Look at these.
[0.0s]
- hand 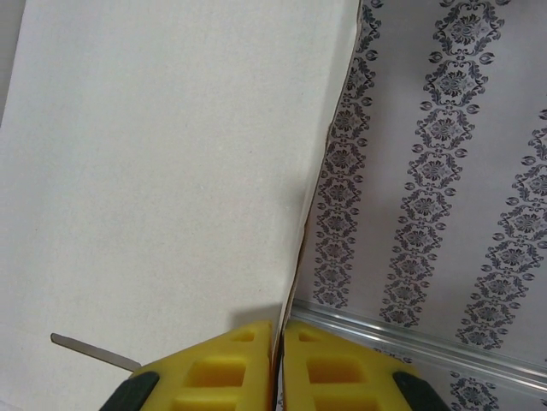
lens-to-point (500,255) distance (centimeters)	50
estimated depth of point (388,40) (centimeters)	42
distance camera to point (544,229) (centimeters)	46
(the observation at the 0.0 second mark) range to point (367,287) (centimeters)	63
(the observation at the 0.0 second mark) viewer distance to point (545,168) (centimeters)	42
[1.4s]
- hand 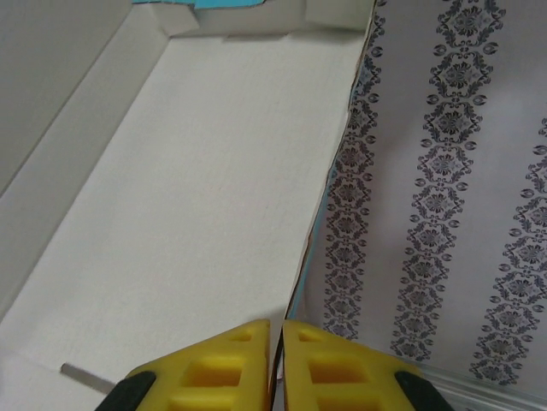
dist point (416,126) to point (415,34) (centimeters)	12
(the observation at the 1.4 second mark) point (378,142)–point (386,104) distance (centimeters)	5
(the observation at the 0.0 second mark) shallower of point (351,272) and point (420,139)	point (420,139)
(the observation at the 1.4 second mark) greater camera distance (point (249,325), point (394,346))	point (394,346)
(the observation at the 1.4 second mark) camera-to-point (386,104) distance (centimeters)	47
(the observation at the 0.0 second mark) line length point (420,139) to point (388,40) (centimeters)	14
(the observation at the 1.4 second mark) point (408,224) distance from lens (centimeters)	53
